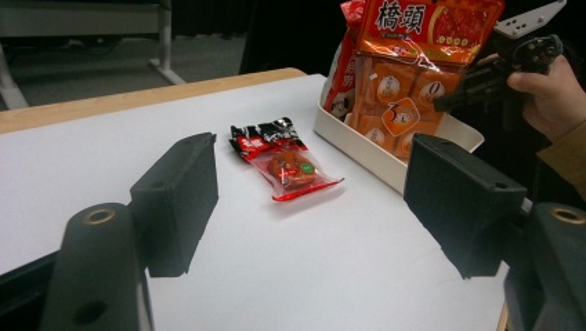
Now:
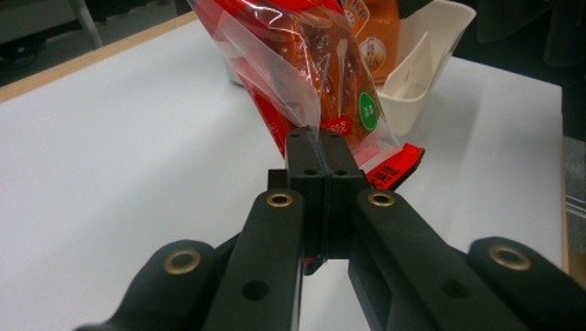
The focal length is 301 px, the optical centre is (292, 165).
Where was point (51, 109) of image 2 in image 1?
[200, 115]
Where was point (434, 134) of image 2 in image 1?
hidden
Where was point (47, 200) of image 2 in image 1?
hidden
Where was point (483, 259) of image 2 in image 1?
on the gripper
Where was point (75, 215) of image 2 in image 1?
[224, 185]
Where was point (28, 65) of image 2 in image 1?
[101, 55]
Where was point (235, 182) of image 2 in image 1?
[318, 196]
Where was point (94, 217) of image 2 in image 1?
[236, 190]
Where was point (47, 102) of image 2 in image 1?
[197, 109]
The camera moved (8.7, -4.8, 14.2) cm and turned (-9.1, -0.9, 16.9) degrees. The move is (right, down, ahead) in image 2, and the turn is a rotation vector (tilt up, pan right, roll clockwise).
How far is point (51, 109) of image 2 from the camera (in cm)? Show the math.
Same point in image 1: (200, 115)
Lens distortion: small
Without the rotation = (200, 115) rotated by (9.1, 0.9, -16.9) degrees = (184, 95)
Disparity in x = 184 − 51 = 133 px
Pixels from centre = 184 − 292 = -108 px
Depth = (focal length × move right − pixels from centre × move ahead) / disparity = (301 × 8.7 − (-108) × 14.2) / 133 = (2618.7 − (-1533.6)) / 133 = 4152.3 / 133 = 31.2 cm
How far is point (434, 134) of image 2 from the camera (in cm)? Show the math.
Same point in image 1: hidden, so can't triangulate
Estimated depth ≈ 30.0 cm
